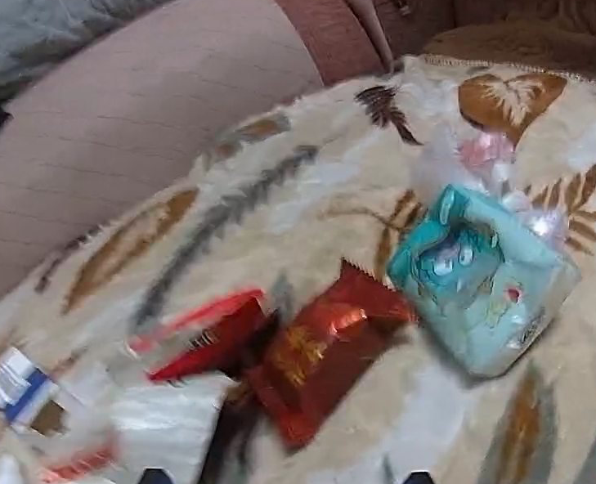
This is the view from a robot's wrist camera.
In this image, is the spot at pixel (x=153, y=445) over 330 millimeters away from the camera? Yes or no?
No
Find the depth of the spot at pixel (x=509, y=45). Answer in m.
0.509 meters
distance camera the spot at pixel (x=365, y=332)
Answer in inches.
7.6 inches
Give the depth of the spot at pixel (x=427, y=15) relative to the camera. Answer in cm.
65.3 centimeters
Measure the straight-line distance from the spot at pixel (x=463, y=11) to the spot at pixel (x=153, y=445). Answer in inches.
27.7 inches
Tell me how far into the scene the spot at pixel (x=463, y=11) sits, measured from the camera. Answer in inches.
25.6 inches
